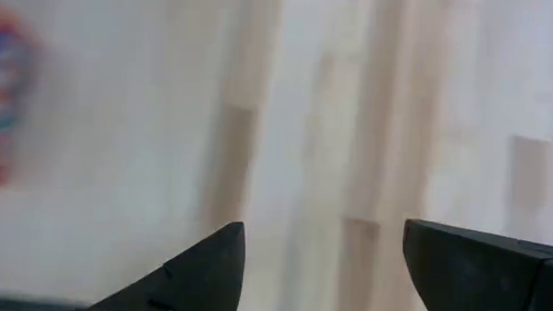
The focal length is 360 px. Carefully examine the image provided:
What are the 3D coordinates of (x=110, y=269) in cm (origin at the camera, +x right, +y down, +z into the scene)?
(-14.1, 9.7, 30.2)

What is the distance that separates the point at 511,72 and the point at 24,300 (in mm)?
516

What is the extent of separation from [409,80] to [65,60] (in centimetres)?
32.7

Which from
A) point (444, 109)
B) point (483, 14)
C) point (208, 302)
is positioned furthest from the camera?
point (483, 14)

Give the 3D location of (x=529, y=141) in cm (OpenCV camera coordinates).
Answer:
(27.2, -1.6, 37.3)

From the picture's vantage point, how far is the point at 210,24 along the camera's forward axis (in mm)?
352

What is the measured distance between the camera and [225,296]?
83mm

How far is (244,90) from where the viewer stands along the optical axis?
344mm

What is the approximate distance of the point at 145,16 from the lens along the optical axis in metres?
0.346

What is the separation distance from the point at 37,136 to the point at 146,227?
122 mm

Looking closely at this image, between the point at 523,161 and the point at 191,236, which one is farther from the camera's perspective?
the point at 523,161

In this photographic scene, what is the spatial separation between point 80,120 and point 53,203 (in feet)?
0.245

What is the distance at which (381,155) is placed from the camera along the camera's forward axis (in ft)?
1.147

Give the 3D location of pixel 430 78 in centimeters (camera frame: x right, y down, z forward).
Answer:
(16.1, -8.1, 37.1)

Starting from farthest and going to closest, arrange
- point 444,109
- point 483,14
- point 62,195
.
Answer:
point 483,14 → point 444,109 → point 62,195

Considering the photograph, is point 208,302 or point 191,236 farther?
point 191,236

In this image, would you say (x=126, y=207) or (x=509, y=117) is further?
(x=509, y=117)

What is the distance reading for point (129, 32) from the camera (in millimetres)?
341

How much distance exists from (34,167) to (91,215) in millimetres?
62

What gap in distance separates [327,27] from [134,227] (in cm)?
26.5

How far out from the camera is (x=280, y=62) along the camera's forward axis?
1.160 ft

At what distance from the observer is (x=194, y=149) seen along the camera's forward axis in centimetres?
32.9

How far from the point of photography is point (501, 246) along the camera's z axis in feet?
0.243
